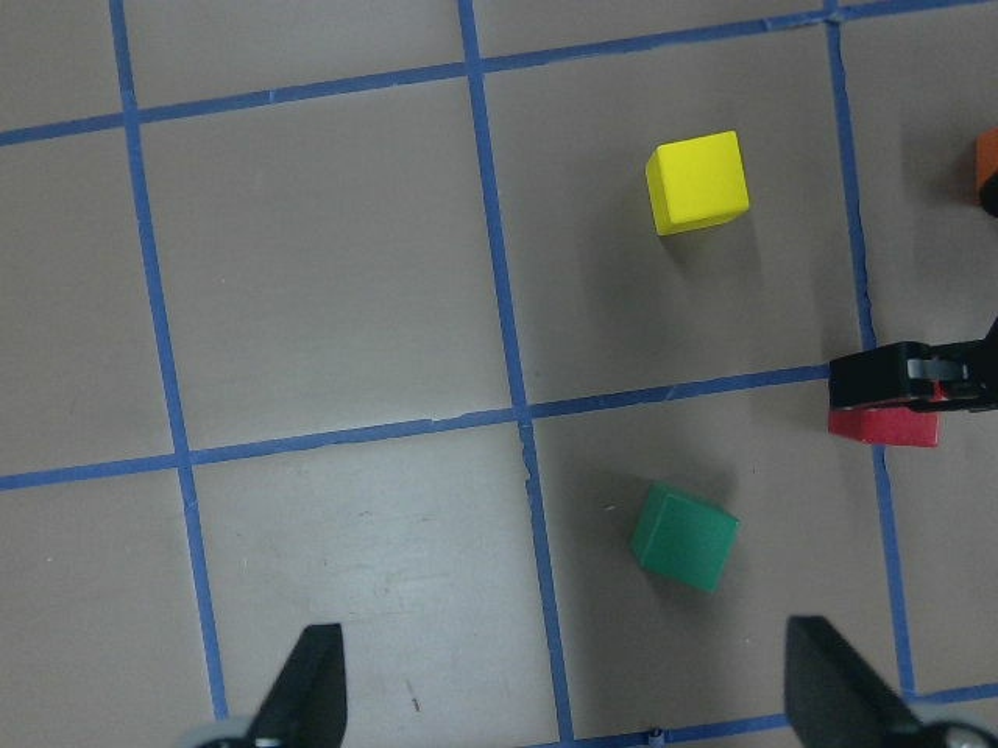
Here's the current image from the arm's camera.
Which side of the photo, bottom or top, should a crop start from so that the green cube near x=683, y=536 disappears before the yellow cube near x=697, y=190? bottom
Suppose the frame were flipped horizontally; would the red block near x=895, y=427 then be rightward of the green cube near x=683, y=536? no
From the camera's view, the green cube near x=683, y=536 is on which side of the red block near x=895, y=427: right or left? left
